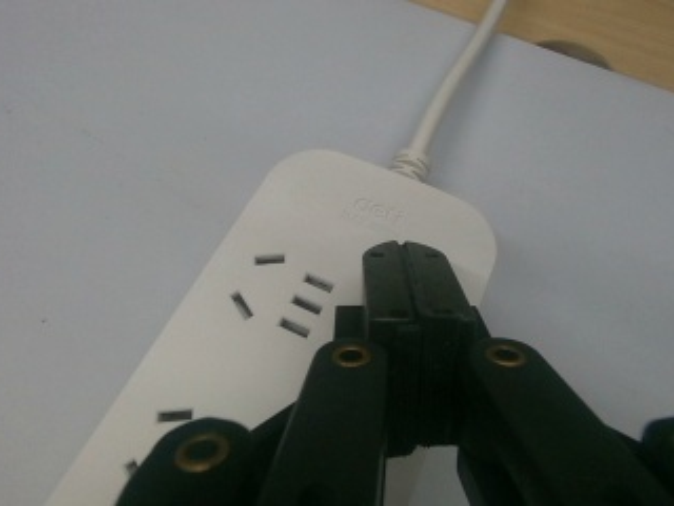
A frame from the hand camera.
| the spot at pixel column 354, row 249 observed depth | 12.4 cm |
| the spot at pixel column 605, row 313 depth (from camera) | 14.7 cm |
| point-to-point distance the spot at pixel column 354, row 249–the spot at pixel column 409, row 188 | 2.6 cm |
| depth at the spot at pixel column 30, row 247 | 15.7 cm |
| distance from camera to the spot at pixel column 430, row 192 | 13.3 cm |
